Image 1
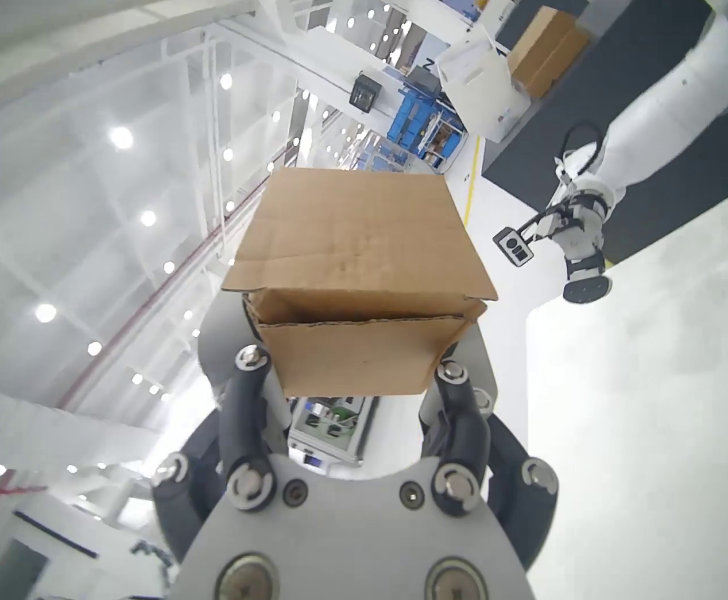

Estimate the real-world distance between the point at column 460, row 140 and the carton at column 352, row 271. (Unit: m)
approx. 7.80 m
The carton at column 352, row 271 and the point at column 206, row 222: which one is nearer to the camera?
the carton at column 352, row 271
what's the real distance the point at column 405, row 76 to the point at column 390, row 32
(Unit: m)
approx. 1.43 m
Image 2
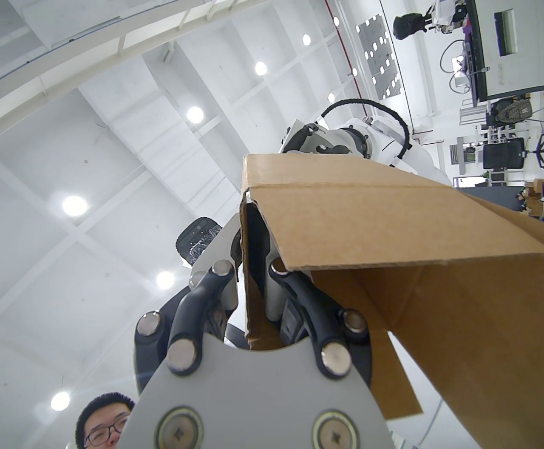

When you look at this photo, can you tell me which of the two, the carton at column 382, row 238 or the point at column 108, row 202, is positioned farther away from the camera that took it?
the point at column 108, row 202
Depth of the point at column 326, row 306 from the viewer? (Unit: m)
approx. 0.08 m
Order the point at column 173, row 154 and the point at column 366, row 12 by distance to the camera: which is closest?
the point at column 173, row 154
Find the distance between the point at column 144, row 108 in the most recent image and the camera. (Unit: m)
approx. 2.83 m
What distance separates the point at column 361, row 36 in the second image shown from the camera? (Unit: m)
approx. 4.68 m
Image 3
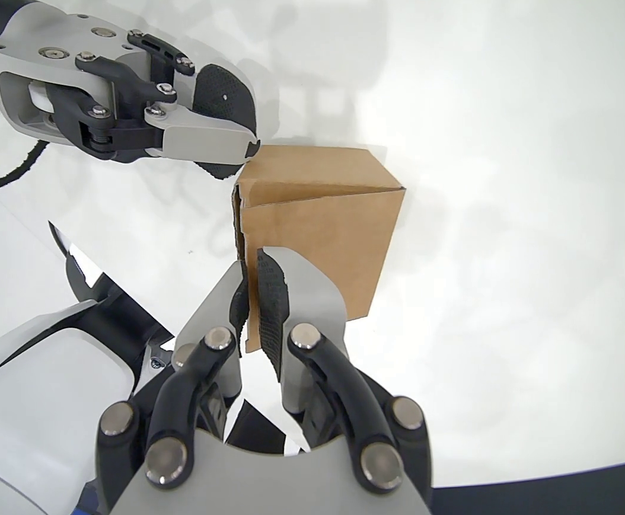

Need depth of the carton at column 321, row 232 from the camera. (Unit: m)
approx. 0.14 m
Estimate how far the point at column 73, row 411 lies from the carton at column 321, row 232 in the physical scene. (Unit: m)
approx. 0.41 m
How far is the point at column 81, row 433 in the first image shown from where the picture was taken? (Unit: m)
approx. 4.89 m
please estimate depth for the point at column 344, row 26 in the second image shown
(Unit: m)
approx. 4.70 m
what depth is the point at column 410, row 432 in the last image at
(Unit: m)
approx. 0.07 m
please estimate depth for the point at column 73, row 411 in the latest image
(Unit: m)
approx. 0.31 m
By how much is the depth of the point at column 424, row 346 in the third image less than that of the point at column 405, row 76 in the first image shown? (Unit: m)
6.09 m
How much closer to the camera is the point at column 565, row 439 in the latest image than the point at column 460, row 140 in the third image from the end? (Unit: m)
6.19 m
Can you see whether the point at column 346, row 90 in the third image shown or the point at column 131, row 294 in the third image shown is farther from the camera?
the point at column 131, row 294 in the third image shown
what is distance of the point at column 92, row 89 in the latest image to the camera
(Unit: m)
approx. 0.11 m
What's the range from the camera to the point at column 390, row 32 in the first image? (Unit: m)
approx. 6.56 m
